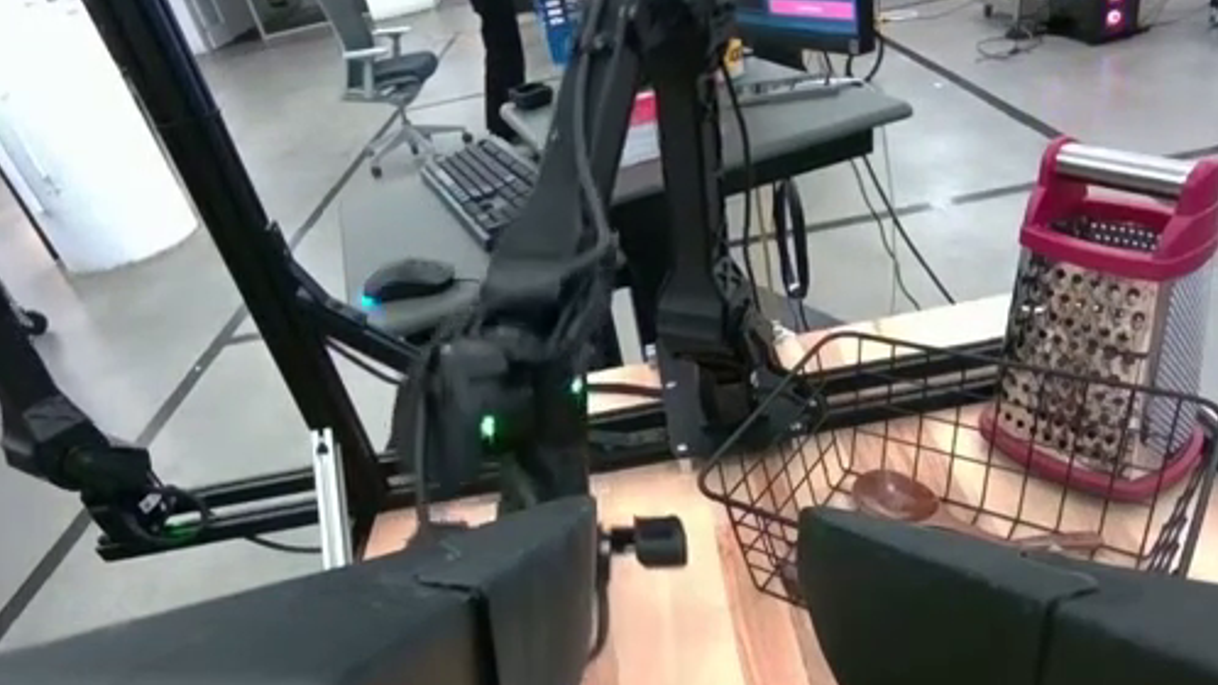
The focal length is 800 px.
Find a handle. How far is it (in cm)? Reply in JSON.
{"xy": [1150, 174], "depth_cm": 52.7}
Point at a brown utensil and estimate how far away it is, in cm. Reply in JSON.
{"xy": [893, 495], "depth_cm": 66.5}
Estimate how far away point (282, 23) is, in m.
5.309
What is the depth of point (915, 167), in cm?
358.0
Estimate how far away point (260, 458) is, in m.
2.515
